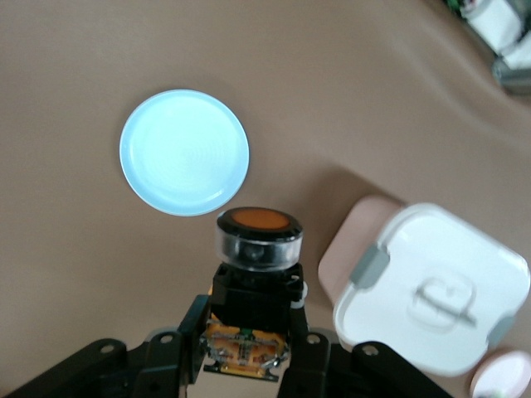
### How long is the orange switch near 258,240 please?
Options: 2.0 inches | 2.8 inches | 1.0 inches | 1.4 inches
2.8 inches

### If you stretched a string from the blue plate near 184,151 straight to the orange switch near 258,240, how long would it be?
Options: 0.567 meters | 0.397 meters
0.397 meters

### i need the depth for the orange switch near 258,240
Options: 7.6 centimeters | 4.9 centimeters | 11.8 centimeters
11.8 centimeters

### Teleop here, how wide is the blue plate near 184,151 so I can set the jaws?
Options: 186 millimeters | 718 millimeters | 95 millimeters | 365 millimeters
186 millimeters

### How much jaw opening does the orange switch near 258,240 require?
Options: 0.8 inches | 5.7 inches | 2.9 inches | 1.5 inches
1.5 inches

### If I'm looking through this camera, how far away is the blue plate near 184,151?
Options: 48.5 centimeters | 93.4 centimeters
48.5 centimeters

